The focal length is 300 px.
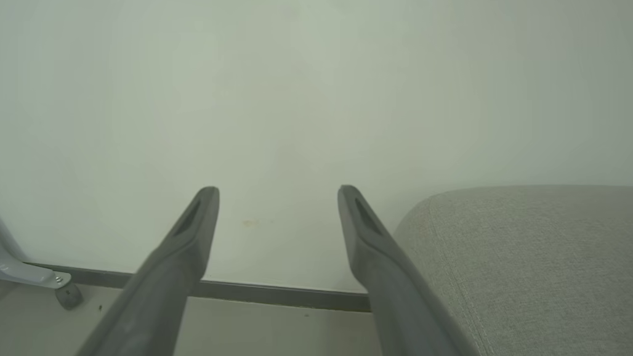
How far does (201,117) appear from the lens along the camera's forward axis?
467 mm

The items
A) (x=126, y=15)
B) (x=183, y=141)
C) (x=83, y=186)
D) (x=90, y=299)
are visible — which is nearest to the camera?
(x=126, y=15)

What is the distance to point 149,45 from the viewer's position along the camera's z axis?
0.425 m

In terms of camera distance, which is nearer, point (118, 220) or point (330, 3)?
point (330, 3)

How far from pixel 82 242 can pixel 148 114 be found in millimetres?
387

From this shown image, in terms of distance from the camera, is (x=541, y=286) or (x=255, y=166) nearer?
(x=541, y=286)

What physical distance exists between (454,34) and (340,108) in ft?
0.538

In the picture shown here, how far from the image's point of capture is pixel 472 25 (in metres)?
0.376

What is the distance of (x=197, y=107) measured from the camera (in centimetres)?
46.0

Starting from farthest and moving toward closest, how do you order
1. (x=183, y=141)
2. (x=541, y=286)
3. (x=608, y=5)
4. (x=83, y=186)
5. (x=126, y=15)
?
(x=83, y=186) > (x=183, y=141) > (x=126, y=15) > (x=608, y=5) > (x=541, y=286)

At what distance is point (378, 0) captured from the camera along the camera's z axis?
374mm

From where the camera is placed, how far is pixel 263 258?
0.591 metres

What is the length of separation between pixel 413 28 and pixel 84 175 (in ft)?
2.019

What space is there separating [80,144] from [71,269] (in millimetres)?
363

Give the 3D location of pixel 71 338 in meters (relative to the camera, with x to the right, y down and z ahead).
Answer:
(-0.503, 0.331, 0.559)

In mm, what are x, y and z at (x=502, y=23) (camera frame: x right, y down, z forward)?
(219, -183, 371)

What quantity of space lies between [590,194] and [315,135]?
350 millimetres

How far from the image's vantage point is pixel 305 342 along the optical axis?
0.567m

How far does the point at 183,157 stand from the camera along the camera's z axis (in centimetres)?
50.5

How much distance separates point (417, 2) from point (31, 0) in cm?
54.9

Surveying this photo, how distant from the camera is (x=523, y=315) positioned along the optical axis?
230 mm

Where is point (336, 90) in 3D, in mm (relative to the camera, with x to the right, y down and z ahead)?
(28, -122, 429)

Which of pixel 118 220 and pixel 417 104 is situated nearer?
pixel 417 104
